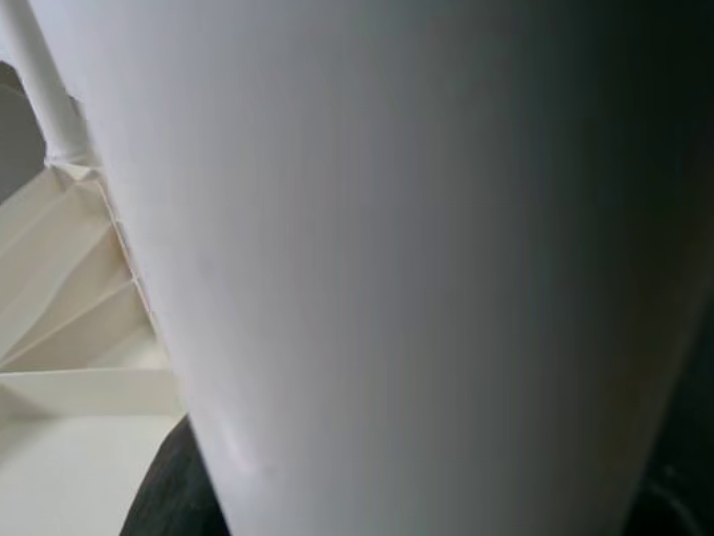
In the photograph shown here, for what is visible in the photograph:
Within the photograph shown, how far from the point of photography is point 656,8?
4.2cm

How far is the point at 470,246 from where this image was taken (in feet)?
0.16

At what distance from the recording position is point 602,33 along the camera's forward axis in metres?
0.04

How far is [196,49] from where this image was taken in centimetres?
4.4

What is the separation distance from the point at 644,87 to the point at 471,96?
0.56 inches

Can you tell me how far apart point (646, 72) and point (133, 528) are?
0.07 metres

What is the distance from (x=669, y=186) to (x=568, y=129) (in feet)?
0.04

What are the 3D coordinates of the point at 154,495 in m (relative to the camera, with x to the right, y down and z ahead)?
(-0.024, 0.026, 0.062)

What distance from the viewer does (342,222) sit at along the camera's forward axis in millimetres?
47

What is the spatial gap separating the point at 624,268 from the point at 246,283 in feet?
0.12

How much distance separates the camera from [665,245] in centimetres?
5.3

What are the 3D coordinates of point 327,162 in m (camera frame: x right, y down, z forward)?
(-0.003, -0.009, 0.045)

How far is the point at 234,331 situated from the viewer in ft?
0.18

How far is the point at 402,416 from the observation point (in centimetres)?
5.4

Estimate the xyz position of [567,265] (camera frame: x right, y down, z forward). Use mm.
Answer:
(19, 0, 50)

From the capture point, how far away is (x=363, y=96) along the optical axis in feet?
0.14

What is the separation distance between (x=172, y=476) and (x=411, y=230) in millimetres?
41

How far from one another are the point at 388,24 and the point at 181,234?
0.03 metres
